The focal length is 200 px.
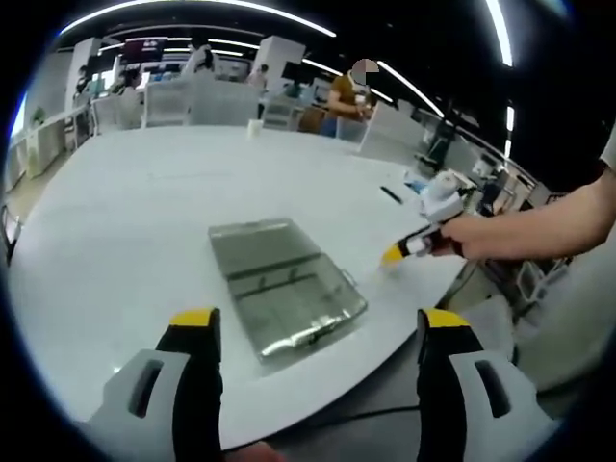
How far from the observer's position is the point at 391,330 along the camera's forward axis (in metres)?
0.292

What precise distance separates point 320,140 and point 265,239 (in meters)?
1.042

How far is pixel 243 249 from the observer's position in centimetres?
31.4

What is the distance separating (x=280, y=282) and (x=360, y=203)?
41.1 cm

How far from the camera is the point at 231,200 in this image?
0.443 metres

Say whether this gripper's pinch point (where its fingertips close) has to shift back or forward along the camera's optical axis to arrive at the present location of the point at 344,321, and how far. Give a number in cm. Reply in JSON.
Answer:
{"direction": "forward", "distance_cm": 11.9}

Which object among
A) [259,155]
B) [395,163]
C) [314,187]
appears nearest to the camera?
[314,187]

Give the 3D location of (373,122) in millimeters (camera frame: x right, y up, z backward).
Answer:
(339, 600, -1076)

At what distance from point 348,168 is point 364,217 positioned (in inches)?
15.72

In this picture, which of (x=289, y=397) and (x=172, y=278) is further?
(x=172, y=278)

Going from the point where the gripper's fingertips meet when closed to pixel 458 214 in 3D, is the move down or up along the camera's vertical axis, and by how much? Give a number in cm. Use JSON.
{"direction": "up", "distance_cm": 6.7}

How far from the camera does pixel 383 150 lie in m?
1.275

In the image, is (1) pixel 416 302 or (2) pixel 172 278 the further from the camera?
(1) pixel 416 302

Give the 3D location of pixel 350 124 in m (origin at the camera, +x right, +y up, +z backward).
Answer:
(0.274, 0.798, -1.495)

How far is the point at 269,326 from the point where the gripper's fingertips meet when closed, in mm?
163

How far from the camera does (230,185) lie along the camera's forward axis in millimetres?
493

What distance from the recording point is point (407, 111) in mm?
4572

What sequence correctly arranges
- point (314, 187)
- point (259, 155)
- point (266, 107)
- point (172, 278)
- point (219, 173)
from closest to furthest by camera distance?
point (172, 278)
point (219, 173)
point (314, 187)
point (259, 155)
point (266, 107)

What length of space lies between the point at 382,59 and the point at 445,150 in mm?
3982

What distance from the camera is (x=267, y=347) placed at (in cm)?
22.0

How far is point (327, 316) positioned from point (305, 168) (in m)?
0.559

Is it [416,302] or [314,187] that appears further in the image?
[314,187]

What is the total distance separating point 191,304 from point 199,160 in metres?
0.500

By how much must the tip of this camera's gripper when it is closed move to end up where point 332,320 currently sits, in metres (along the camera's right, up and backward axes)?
(0.026, -0.095, -0.158)

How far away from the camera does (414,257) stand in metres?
0.487

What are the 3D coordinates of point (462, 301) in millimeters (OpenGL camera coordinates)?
(1442, -770, -1538)

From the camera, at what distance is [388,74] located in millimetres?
4058
